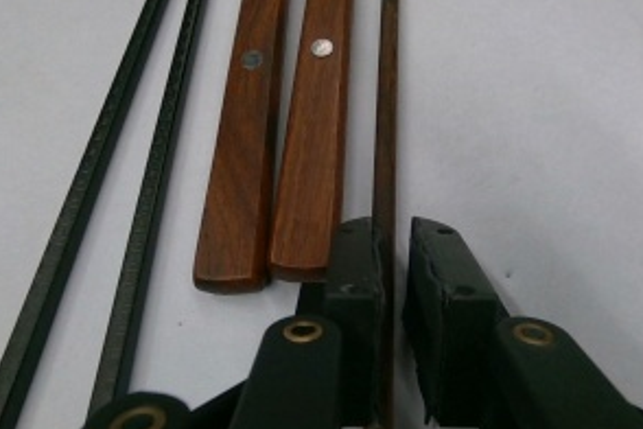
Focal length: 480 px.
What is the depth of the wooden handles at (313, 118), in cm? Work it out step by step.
Real size ≈ 1.4 cm
Edges: (289, 115), (343, 122)
Size in pixels = √((343 - 289)² + (122 - 115)²) = 54 px
Distance = focal length · real size / size in pixels = 480 · 1.4 / 54 = 12.4 cm
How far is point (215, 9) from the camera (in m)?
0.145
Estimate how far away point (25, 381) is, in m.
0.106
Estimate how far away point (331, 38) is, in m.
0.127
